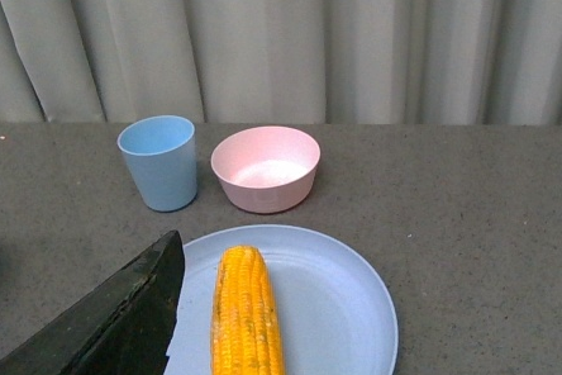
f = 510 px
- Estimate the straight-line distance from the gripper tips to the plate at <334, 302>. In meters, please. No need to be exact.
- 0.35 m.
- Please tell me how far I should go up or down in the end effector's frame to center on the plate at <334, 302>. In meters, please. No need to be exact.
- Down by 0.27 m.
